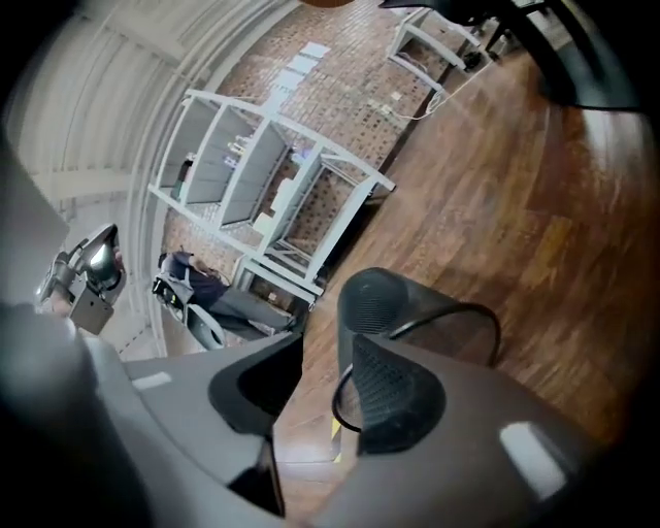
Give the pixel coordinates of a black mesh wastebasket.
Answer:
(377,300)

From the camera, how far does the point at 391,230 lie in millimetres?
672

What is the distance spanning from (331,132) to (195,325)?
2.07 m

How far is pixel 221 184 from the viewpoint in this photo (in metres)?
1.30

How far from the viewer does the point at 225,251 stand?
1.65 m

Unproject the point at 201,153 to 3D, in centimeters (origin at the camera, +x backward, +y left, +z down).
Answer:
(-81.2, 94.7, -79.7)

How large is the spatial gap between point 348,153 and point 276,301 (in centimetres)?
175.2

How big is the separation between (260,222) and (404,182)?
1014mm

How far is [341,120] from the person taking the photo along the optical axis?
121.2cm

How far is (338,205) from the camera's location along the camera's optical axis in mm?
1499

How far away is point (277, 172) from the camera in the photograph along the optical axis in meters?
1.40

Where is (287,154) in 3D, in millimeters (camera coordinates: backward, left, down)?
(-1332, 418, -1055)

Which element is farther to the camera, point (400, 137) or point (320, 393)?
point (400, 137)

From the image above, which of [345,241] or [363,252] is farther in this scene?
[345,241]

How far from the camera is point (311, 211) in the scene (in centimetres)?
152.9

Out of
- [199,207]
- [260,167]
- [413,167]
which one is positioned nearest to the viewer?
[413,167]

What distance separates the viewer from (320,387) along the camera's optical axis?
0.51 m

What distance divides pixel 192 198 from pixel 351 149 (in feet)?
5.02
